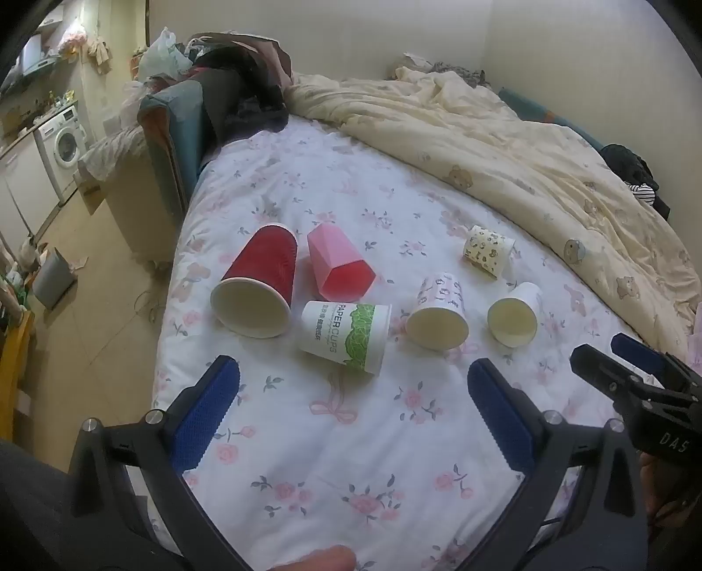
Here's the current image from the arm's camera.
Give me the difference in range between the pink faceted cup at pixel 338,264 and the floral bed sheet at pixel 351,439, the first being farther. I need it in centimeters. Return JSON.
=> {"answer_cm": 6.5}
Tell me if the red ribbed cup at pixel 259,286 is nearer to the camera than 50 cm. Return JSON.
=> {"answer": true}
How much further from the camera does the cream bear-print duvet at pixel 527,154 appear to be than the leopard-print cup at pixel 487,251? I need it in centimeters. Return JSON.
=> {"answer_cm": 27.2}
